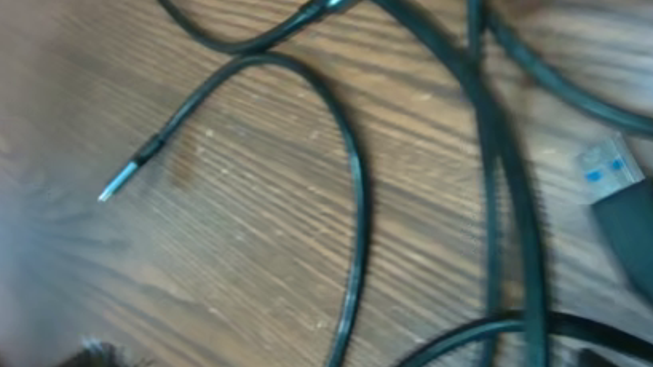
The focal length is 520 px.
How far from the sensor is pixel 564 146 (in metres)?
0.130

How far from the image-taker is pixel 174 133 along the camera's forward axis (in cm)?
25.1

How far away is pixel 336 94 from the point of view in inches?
7.12

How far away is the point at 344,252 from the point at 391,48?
0.071 m

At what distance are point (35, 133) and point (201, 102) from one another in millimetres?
201

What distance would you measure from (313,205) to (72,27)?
223 mm

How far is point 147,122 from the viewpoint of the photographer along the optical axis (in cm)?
26.7

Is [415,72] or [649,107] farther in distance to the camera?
[415,72]

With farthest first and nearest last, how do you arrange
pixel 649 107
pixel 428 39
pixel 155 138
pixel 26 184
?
1. pixel 26 184
2. pixel 155 138
3. pixel 428 39
4. pixel 649 107

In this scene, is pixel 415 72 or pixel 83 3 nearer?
pixel 415 72

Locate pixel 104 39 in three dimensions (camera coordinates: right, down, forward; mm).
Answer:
(-123, -80, 294)

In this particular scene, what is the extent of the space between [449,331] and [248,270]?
0.095m

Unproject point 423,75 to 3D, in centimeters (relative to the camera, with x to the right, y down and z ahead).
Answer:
(3.0, -3.3, 15.7)

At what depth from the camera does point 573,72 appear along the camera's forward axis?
0.127 m

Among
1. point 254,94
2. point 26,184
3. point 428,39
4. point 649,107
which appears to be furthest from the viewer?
point 26,184

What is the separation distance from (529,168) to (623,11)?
0.044m

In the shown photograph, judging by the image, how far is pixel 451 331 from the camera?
0.508 feet

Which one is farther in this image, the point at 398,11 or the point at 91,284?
the point at 91,284

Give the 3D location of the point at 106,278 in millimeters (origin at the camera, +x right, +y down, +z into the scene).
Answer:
(-129, 56, 310)

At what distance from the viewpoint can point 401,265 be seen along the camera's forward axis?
16.7 centimetres

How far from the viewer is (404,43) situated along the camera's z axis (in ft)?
0.527

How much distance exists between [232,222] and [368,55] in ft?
0.318

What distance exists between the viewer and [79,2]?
31.3 centimetres
